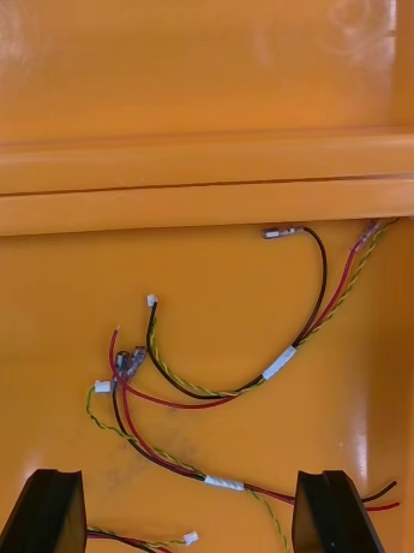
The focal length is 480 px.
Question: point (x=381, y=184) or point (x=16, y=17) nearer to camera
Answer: Looking at point (x=381, y=184) and point (x=16, y=17), what sits nearer the lens is point (x=381, y=184).

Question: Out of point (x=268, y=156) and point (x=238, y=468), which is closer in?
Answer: From the camera's viewpoint, the closer of point (x=268, y=156) and point (x=238, y=468) is point (x=268, y=156).

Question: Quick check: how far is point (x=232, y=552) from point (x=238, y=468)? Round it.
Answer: Measured point to point, point (x=232, y=552) and point (x=238, y=468) are 6 centimetres apart.

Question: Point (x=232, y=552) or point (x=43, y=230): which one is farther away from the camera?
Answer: Of point (x=232, y=552) and point (x=43, y=230), the camera is farther from point (x=232, y=552).

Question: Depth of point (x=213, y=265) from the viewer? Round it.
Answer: Point (x=213, y=265) lies at roughly 25 centimetres from the camera.

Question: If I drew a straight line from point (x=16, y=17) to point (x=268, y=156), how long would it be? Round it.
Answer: Point (x=16, y=17) and point (x=268, y=156) are 14 centimetres apart.

